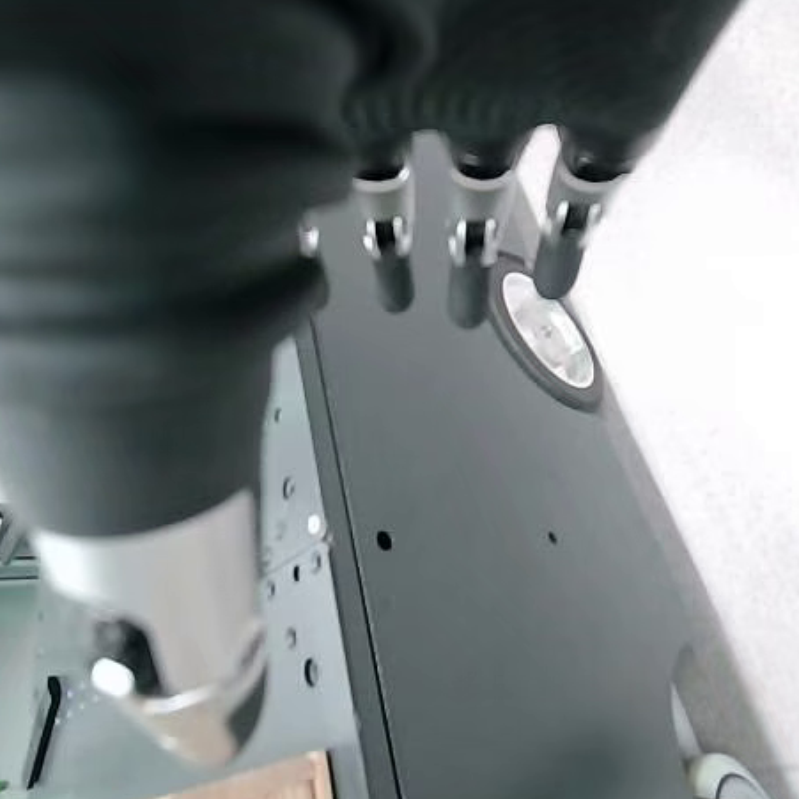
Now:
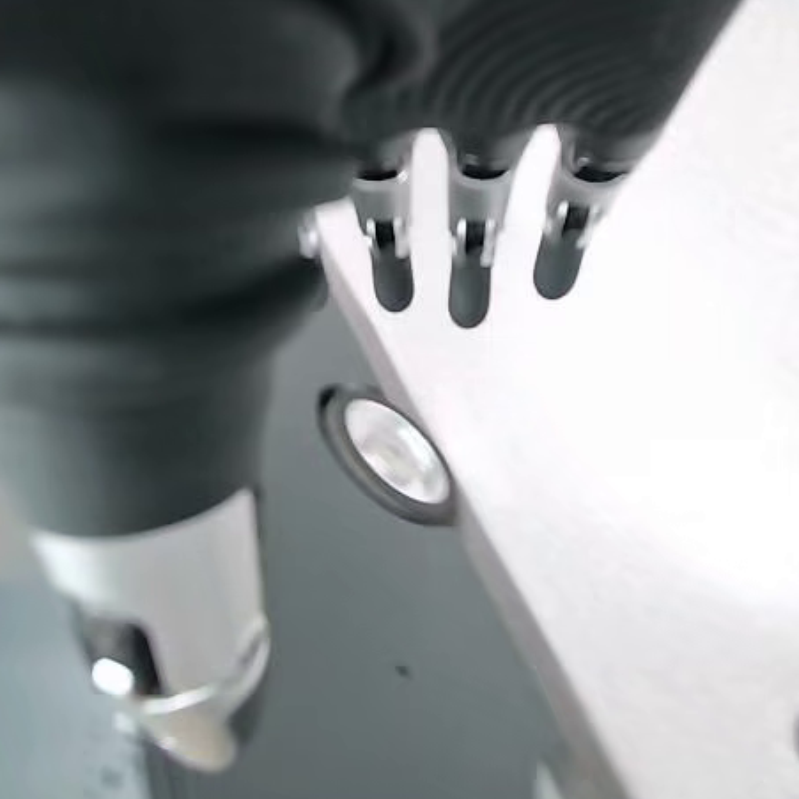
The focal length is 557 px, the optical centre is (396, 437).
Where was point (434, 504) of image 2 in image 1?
[583, 389]
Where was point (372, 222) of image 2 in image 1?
on the gripper
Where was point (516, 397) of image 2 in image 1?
[694, 282]
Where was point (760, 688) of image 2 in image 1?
out of view
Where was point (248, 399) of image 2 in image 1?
on the gripper
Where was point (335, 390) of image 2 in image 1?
hidden
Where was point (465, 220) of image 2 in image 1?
on the gripper
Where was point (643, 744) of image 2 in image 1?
[784, 663]
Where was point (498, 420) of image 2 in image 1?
[667, 308]
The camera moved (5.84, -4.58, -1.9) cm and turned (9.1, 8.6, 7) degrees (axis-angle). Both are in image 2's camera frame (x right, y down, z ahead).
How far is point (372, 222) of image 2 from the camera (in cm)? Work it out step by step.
Match in image 1: it moves with the camera, so can't triangulate
Depth by eye: about 16.3 cm
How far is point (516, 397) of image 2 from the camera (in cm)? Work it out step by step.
Match in image 1: (694, 282)
Lens distortion: small
Corrected for the turn = (694, 282) rotated by (-9.1, -8.6, -7) degrees = (572, 354)
Shift in x = 572 - 516 = 56 px
Pixels from centre = 572 - 396 = 176 px
Depth = (focal length * move right - pixels from centre * move ahead) / shift = (557 * 5.84 - 176 * (-1.9)) / 56 = (3252.88 - (-334.4)) / 56 = 3587.28 / 56 = 64.1 cm
